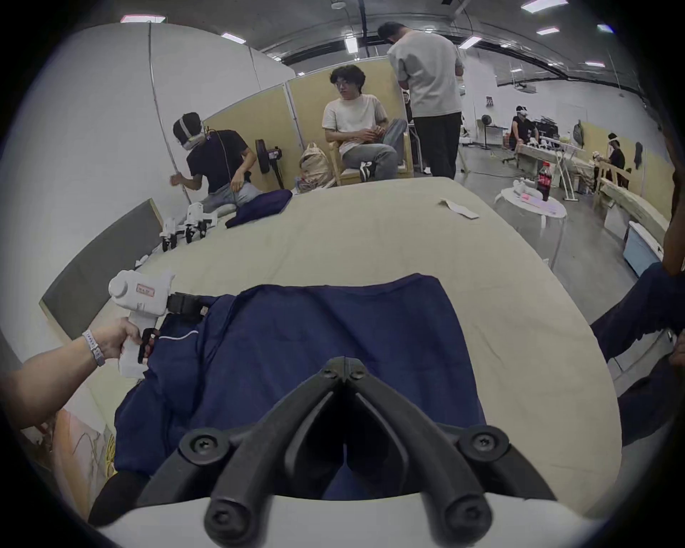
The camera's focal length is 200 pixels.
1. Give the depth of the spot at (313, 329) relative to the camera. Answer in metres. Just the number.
0.274
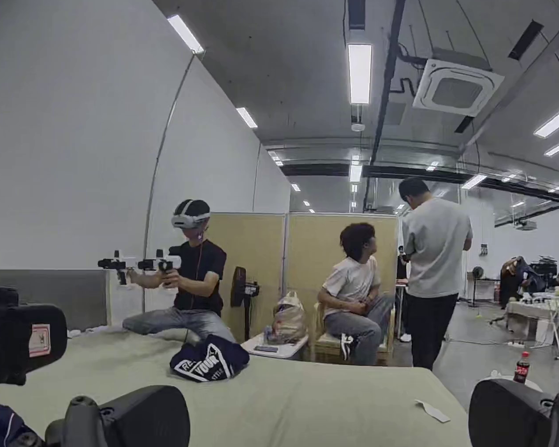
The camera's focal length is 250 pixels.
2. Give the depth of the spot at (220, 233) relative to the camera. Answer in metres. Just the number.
2.381
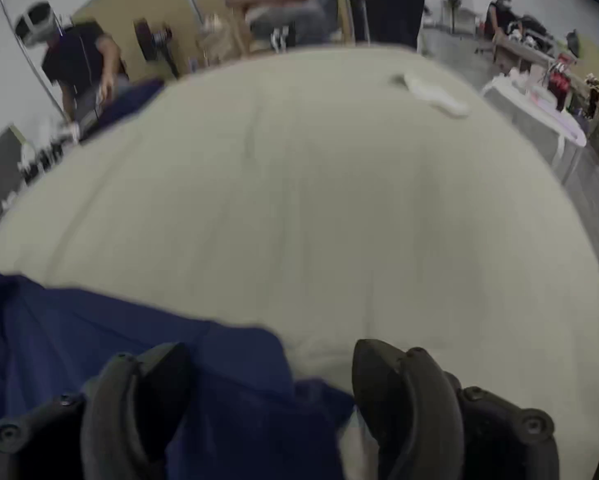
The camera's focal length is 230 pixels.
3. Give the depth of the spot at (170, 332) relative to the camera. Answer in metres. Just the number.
0.094
